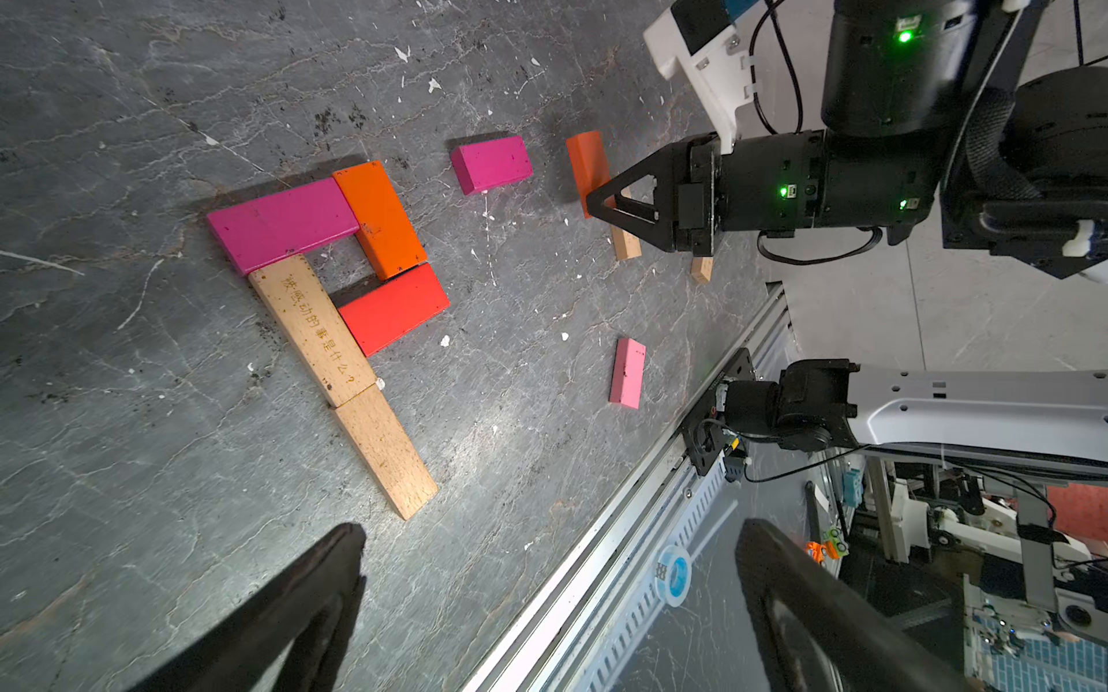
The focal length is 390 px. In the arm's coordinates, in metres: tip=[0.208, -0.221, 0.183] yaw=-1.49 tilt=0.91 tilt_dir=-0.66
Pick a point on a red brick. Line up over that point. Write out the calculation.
Red brick: pixel (393, 309)
Spot straight below the gripper: (366, 467)
Error right in the image ≈ 0.008 m
Error up in the image ≈ 0.082 m
Image right, in the arm's axes = (cos(yaw), sin(yaw)) = (cos(-1.49), sin(-1.49)) = (0.081, -0.997)
Image up, in the arm's axes = (-sin(yaw), cos(yaw)) = (0.997, 0.081)
Move = error right × image right + error up × image up = 0.008 × (0.081, -0.997) + 0.082 × (0.997, 0.081) = (0.082, -0.001) m
New position = tip + move = (0.208, -0.221) + (0.082, -0.001) = (0.290, -0.222) m
Length of the move = √(0.082² + (-0.001)²) = 0.082 m
Already lined up (within 0.02 m)? 0.082 ≥ 0.02, so no
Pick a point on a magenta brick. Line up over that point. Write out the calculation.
Magenta brick: pixel (281, 225)
Spot straight below the gripper: (366, 467)
Error right in the image ≈ -0.049 m
Error up in the image ≈ 0.113 m
Image right, in the arm's axes = (cos(yaw), sin(yaw)) = (cos(-1.49), sin(-1.49)) = (0.081, -0.997)
Image up, in the arm's axes = (-sin(yaw), cos(yaw)) = (0.997, 0.081)
Move = error right × image right + error up × image up = -0.049 × (0.081, -0.997) + 0.113 × (0.997, 0.081) = (0.109, 0.058) m
New position = tip + move = (0.208, -0.221) + (0.109, 0.058) = (0.317, -0.163) m
Length of the move = √(0.109² + 0.058²) = 0.123 m
Already lined up (within 0.02 m)? 0.123 ≥ 0.02, so no
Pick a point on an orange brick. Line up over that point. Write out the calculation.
Orange brick: pixel (381, 218)
Spot straight below the gripper: (366, 467)
Error right in the image ≈ -0.003 m
Error up in the image ≈ 0.130 m
Image right, in the arm's axes = (cos(yaw), sin(yaw)) = (cos(-1.49), sin(-1.49)) = (0.081, -0.997)
Image up, in the arm's axes = (-sin(yaw), cos(yaw)) = (0.997, 0.081)
Move = error right × image right + error up × image up = -0.003 × (0.081, -0.997) + 0.130 × (0.997, 0.081) = (0.129, 0.014) m
New position = tip + move = (0.208, -0.221) + (0.129, 0.014) = (0.337, -0.207) m
Length of the move = √(0.129² + 0.014²) = 0.130 m
Already lined up (within 0.02 m)? 0.130 ≥ 0.02, so no
